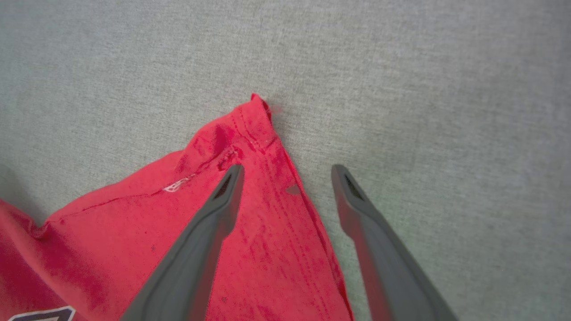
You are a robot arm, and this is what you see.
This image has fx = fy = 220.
farther from viewpoint the spot at (279, 120) vs the spot at (182, 244) = spot at (279, 120)
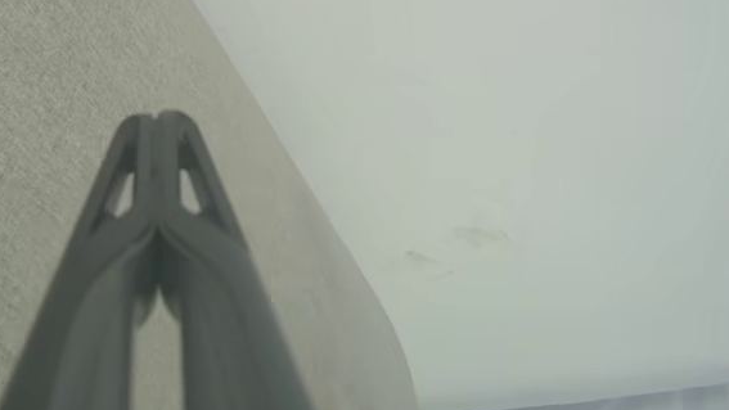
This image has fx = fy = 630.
farther from viewpoint the spot at (516, 57) vs the spot at (80, 133) = spot at (516, 57)
